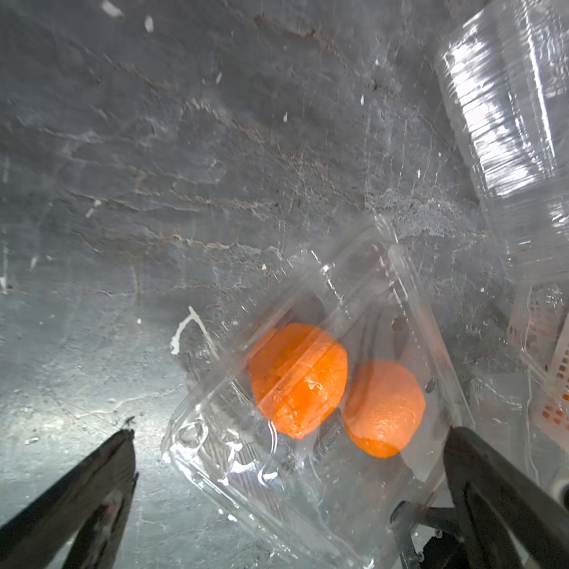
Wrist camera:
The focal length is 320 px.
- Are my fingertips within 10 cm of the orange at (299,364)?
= Yes.
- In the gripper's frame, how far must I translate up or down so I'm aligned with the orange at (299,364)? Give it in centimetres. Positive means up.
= -3.4
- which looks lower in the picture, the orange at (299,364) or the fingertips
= The fingertips.
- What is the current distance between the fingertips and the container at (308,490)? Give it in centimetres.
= 18.3
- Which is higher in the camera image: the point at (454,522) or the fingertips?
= The fingertips.
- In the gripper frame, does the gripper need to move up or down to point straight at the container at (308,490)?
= down
